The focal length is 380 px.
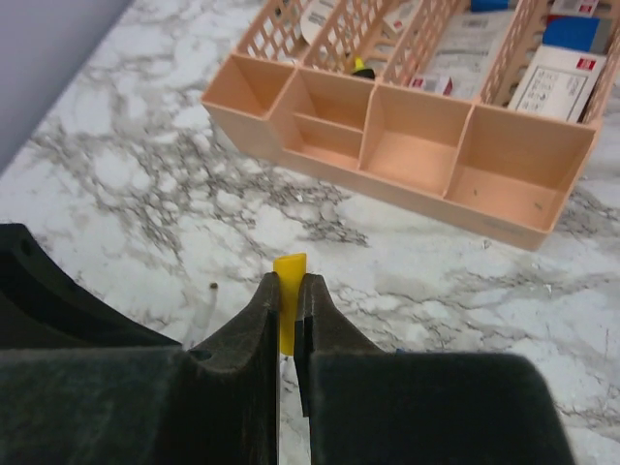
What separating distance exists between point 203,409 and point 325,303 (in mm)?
72

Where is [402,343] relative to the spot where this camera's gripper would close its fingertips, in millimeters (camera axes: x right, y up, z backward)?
(83, -73, -170)

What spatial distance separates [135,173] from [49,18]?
1.027ft

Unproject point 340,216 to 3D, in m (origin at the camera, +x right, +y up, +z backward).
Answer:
(0.028, 0.018, -0.379)

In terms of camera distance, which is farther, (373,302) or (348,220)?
(348,220)

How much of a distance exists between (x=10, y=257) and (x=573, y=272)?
36.8 centimetres

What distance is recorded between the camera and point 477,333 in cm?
30.7

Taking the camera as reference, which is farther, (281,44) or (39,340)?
(281,44)

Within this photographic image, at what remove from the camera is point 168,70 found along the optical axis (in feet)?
1.771

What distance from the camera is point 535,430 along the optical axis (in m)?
0.030

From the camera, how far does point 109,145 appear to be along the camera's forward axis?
51.4 centimetres

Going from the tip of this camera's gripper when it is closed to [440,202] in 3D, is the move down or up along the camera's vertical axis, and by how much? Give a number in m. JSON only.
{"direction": "up", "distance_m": 0.044}

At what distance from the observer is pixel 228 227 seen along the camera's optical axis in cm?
41.1

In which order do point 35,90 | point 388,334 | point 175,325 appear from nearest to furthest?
1. point 388,334
2. point 175,325
3. point 35,90

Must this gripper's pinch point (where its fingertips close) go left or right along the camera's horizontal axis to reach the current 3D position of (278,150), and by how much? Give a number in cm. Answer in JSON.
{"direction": "left", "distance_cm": 2.7}

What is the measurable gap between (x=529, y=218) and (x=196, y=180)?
34.9cm

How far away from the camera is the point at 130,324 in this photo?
0.209 metres

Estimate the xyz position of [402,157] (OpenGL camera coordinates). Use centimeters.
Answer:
(8.5, 7.2, -35.6)

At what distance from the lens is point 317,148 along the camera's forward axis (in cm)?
40.2

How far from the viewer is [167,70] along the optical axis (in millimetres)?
541

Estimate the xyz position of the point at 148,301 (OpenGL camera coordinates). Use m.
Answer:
(-0.173, -0.072, -0.403)

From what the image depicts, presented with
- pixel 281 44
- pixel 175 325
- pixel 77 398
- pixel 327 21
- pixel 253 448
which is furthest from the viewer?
pixel 281 44

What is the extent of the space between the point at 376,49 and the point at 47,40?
0.502 metres

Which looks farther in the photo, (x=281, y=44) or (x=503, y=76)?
(x=281, y=44)

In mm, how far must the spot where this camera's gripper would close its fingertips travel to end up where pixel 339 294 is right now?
207

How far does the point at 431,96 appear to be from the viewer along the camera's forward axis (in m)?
0.297

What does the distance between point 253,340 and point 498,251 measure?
29.8 cm
